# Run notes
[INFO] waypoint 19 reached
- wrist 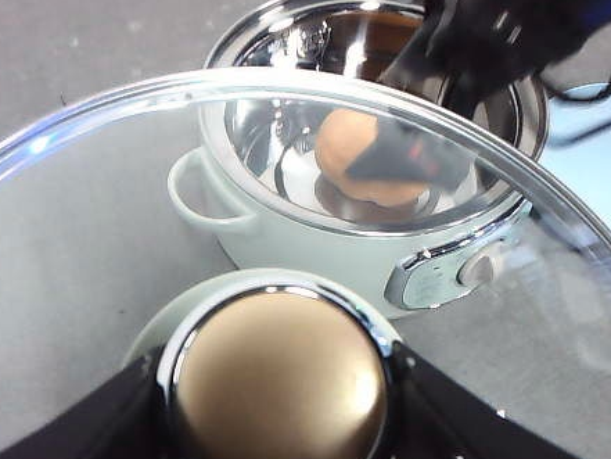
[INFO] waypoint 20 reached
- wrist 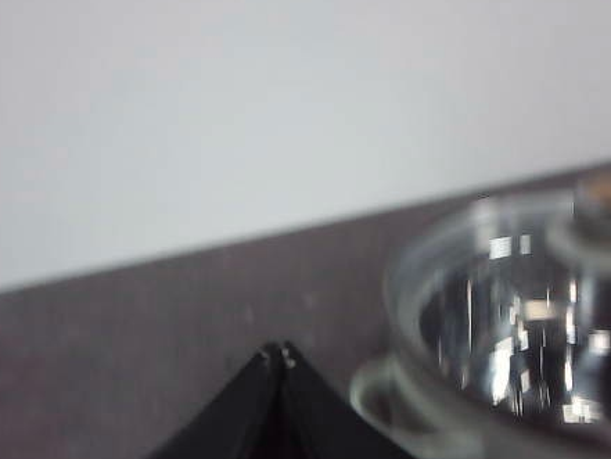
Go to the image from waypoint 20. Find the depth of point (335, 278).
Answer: Roughly 69.3 cm.
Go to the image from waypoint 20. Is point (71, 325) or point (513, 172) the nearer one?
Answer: Point (71, 325).
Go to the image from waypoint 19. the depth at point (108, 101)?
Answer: Roughly 17.8 cm.
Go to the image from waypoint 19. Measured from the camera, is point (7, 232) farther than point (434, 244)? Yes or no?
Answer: Yes.
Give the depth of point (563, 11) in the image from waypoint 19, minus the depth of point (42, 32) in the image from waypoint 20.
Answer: -40.4 cm.
